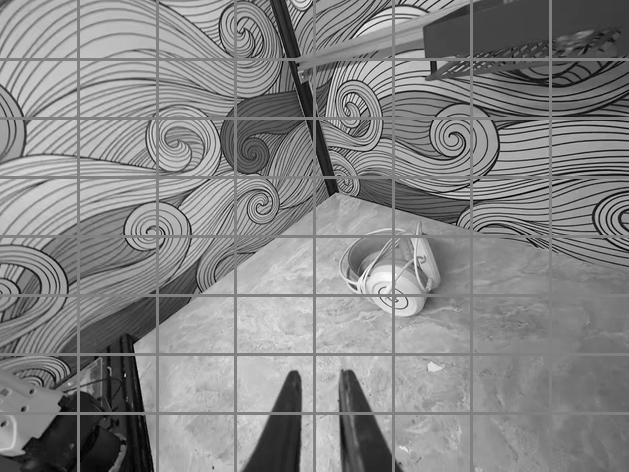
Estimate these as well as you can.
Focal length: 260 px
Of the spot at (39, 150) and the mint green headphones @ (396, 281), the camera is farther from the spot at (39, 150).
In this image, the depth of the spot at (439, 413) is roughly 35.7cm.
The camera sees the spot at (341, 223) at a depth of 78.0cm.
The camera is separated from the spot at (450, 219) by 65.3cm.
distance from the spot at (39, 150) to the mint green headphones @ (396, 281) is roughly 71.5cm
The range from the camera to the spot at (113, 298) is 67.2cm.
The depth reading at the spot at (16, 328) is 58.1cm.
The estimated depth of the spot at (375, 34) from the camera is 53.8cm.
